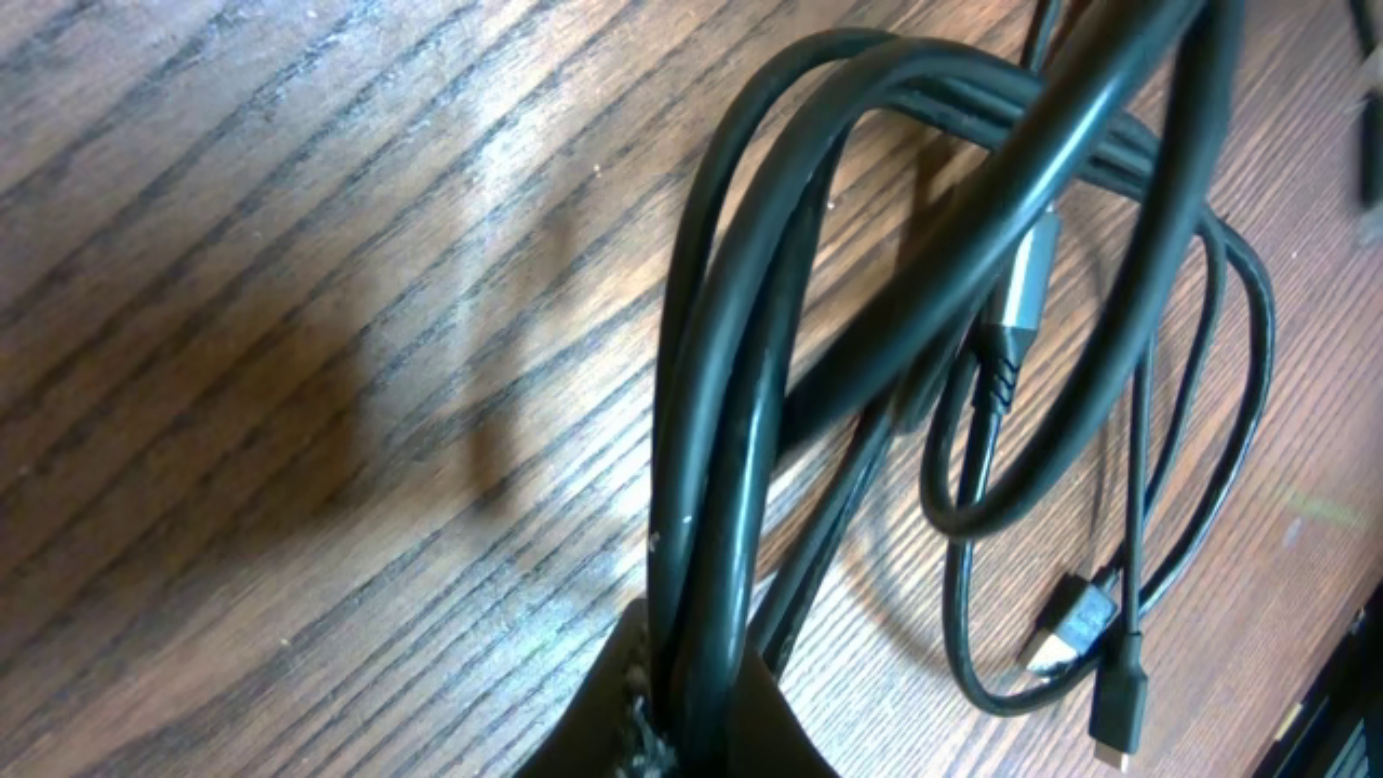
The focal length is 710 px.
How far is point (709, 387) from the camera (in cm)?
6.8
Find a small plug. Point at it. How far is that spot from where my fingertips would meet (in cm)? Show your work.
Where the fingertips would meet: pixel (686, 639), depth ≈ 9.5 cm
Small plug: pixel (1077, 612), depth ≈ 20.1 cm
Forward = object depth − fingertip depth = 20.1 − 9.5 = 10.6 cm
Right of the fingertips ≈ 11.2 cm
Down from the fingertips ≈ 3.0 cm
Distance = √(forward² + right² + down²) = √(10.6² + 11.2² + 3.0²) = 15.7 cm
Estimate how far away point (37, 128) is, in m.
0.077
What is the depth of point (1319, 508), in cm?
28.1
